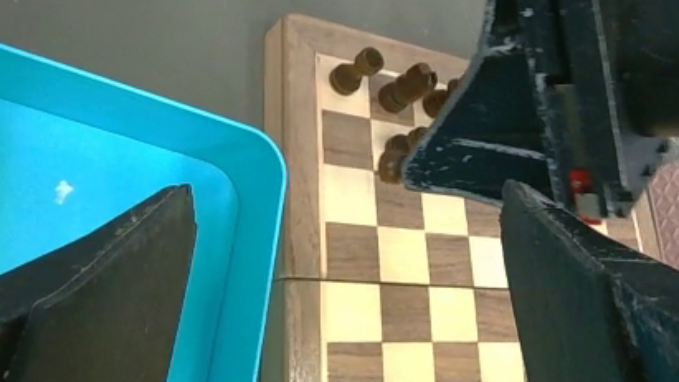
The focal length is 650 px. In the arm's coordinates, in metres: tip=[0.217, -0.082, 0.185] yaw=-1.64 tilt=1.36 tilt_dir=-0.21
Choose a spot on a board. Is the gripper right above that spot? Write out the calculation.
Board: at (392, 338)
Spot straight below the gripper: (145, 306)
Error right in the picture ≈ 0.115 m
Error up in the picture ≈ -0.008 m
Picture right, in the arm's axes = (cos(yaw), sin(yaw)) = (cos(-1.64), sin(-1.64)) = (-0.069, -0.998)
Picture up, in the arm's axes = (-sin(yaw), cos(yaw)) = (0.998, -0.069)
Move = error right × picture right + error up × picture up = 0.115 × (-0.069, -0.998) + (-0.008) × (0.998, -0.069) = (-0.016, -0.114) m
Target = tip + move = (0.217, -0.082) + (-0.016, -0.114) = (0.201, -0.196) m
Distance to move = √((-0.016)² + (-0.114)²) = 0.115 m
Lined up (within 0.02 m)? 0.115 ≥ 0.02, so no
